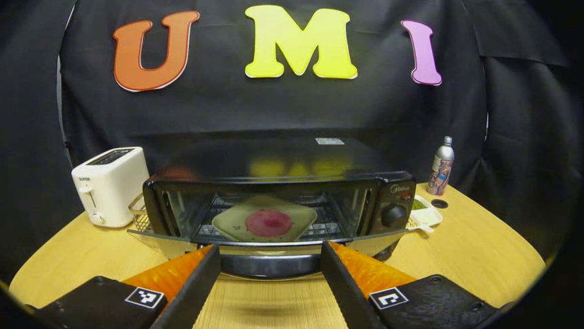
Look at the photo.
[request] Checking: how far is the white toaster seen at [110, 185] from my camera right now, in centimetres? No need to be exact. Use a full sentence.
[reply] In this image, the depth of the white toaster seen at [110, 185] is roughly 31 cm.
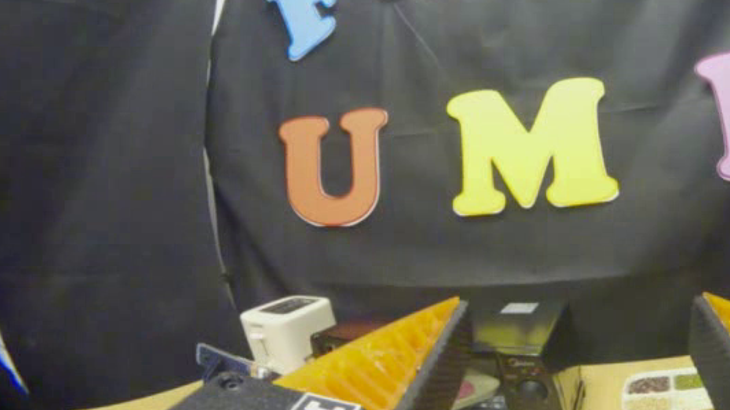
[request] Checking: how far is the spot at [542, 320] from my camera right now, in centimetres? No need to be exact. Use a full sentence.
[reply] In this image, the depth of the spot at [542, 320] is roughly 55 cm.
